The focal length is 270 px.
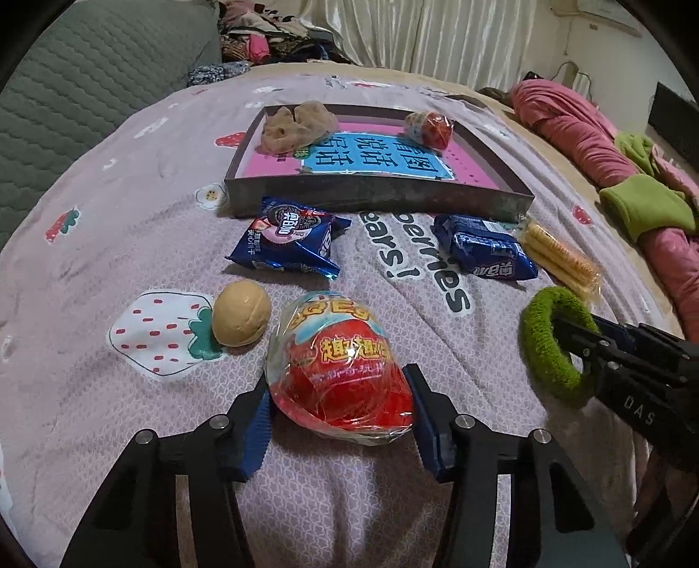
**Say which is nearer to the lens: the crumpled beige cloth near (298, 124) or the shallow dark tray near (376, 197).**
shallow dark tray

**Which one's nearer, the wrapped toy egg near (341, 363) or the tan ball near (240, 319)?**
wrapped toy egg

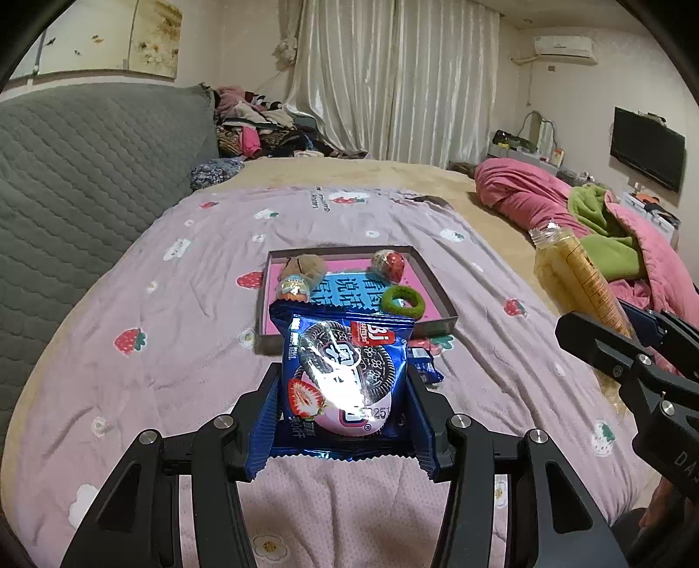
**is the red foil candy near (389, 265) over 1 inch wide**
yes

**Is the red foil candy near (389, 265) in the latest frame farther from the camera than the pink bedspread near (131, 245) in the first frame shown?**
yes

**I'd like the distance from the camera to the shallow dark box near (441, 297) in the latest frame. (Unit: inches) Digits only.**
17.8

